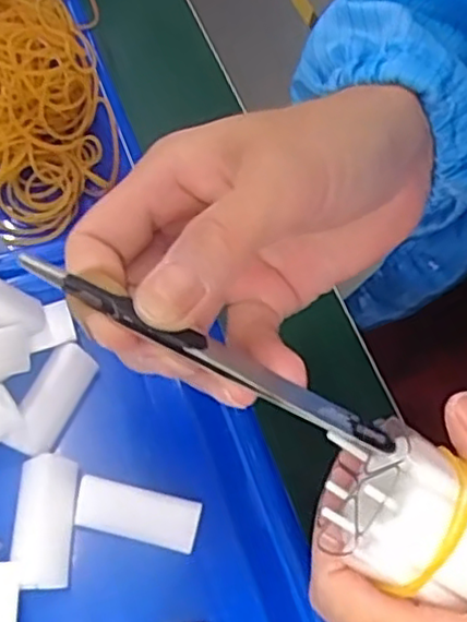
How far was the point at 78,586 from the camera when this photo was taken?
0.263 meters

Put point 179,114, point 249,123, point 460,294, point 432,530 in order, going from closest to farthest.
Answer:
point 432,530 → point 249,123 → point 460,294 → point 179,114

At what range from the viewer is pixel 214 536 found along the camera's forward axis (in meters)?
0.275

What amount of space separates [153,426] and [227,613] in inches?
2.88

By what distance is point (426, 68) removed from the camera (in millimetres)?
248

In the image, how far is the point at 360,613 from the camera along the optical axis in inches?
7.92

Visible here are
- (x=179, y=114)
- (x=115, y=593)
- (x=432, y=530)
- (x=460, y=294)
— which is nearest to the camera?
(x=432, y=530)

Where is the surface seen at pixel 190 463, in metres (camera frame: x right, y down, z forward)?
(-0.017, 0.059, 0.284)

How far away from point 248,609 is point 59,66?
0.261m

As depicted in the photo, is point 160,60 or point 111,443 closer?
point 111,443

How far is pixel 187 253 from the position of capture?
204mm

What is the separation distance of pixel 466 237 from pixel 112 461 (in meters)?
0.168

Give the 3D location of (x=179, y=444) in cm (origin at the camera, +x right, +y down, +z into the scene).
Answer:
(-2.1, 5.2, 28.7)

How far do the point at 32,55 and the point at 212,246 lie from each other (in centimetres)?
19.8

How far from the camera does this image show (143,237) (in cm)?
23.1

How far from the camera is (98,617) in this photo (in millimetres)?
261

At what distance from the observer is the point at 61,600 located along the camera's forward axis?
0.260m

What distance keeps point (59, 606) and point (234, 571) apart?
0.063m

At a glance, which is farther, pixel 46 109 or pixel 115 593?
pixel 46 109

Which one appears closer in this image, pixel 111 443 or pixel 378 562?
pixel 378 562

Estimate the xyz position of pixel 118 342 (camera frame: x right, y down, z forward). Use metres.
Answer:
(-0.033, 0.009, 0.205)

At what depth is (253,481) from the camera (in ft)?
0.930

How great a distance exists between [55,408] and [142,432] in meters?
0.036
